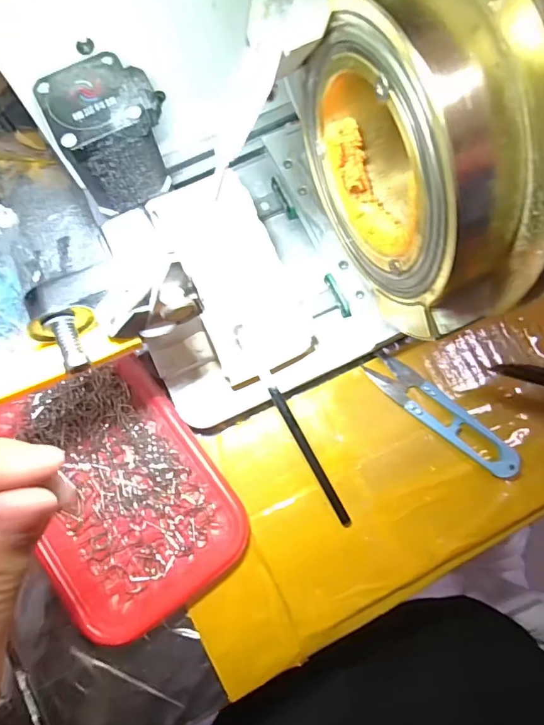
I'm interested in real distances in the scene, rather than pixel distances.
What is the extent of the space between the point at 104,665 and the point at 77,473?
0.351ft

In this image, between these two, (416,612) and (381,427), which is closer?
(381,427)

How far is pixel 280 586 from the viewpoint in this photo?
255 millimetres

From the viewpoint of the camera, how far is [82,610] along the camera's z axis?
240mm

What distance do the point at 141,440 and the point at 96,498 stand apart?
0.04 metres

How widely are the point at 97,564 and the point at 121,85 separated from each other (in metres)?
0.25

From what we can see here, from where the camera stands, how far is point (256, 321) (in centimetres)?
24.9

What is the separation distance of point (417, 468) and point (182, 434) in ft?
0.46

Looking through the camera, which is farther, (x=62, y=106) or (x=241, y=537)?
(x=241, y=537)

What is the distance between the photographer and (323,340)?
27.1 centimetres

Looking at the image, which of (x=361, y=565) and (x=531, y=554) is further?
(x=531, y=554)

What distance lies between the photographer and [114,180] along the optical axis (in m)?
0.23

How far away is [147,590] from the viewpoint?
9.94 inches

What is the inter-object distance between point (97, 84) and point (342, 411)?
0.21 meters

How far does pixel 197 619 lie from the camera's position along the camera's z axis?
9.94 inches

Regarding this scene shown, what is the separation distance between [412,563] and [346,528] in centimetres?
4.2

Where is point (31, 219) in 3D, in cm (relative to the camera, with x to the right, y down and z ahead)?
(-16.5, -9.7, 30.9)

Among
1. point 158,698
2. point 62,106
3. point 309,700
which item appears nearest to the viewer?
point 62,106

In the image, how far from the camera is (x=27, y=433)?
0.27 metres

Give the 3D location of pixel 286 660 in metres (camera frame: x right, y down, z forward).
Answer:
(0.008, 0.167, 0.249)

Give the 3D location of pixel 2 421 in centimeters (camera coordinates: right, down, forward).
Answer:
(-16.6, 3.7, 27.4)

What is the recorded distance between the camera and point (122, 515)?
0.26 metres

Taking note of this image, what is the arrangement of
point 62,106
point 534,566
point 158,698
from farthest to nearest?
point 534,566 → point 158,698 → point 62,106
